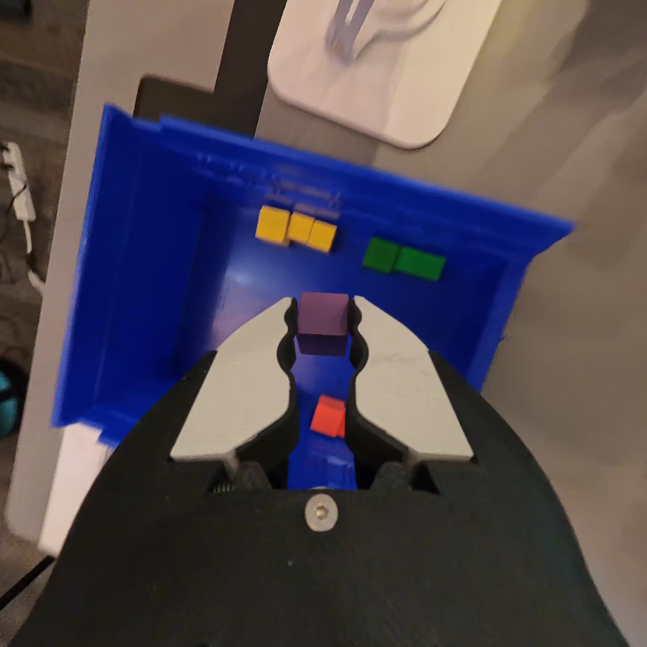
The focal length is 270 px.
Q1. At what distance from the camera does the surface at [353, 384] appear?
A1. 7.9 cm.

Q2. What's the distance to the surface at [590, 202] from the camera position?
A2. 23.5 cm.

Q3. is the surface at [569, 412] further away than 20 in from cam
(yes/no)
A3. No.

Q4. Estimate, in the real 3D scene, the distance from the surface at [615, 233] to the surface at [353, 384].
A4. 30.7 cm.

